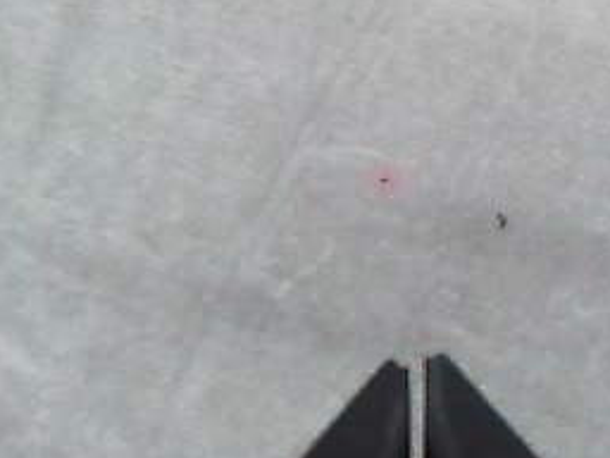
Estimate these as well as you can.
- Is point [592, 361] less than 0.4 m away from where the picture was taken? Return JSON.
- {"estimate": true}
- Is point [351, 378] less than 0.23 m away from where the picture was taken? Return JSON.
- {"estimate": false}
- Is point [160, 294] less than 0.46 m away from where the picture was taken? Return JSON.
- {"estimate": true}
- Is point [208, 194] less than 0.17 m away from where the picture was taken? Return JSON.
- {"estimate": false}
